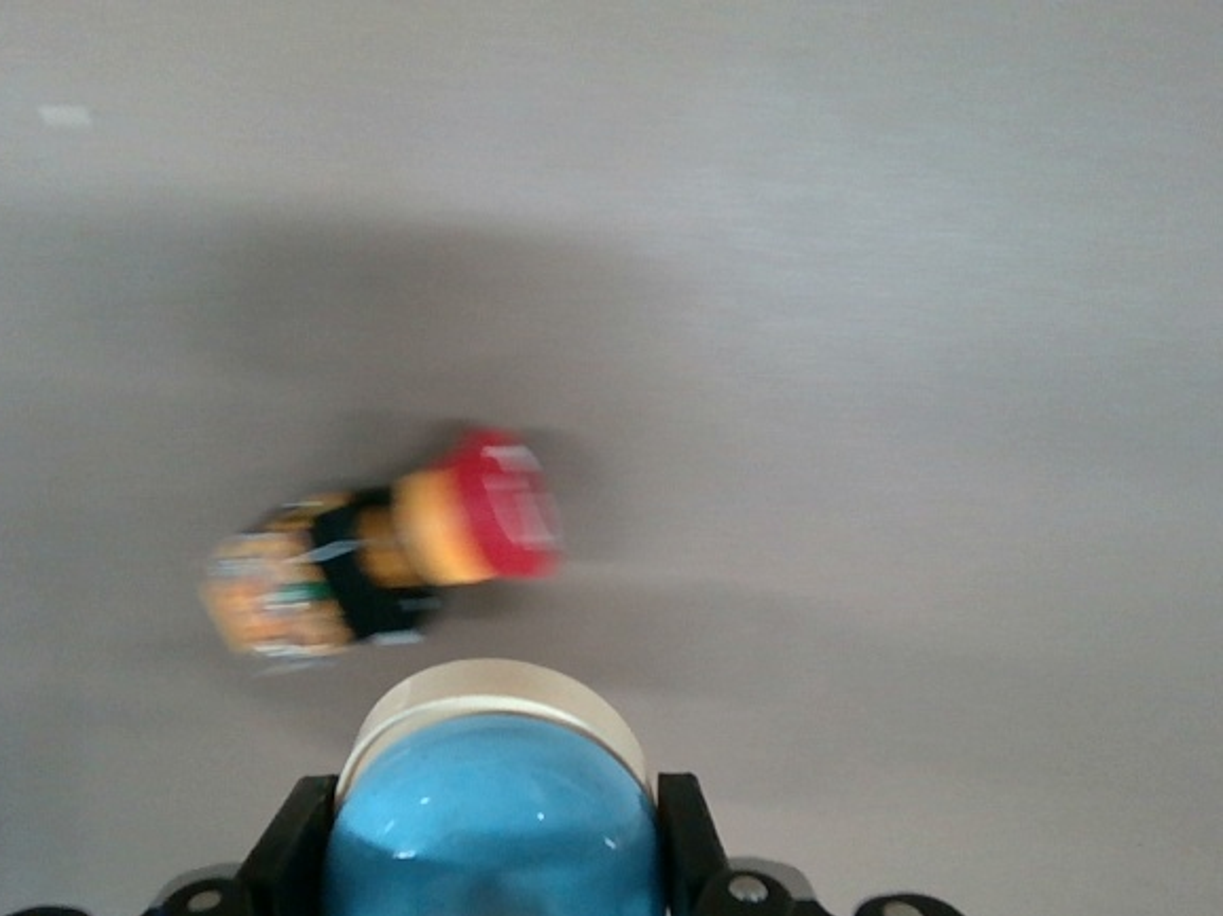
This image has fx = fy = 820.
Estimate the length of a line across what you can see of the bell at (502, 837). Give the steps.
Actual span ≈ 5.2 cm
Endpoints: (331, 837), (659, 837)
Apparent span = 659 - 331 = 328 px
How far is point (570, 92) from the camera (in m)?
0.19
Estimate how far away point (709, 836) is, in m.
0.13
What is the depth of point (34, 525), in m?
0.22
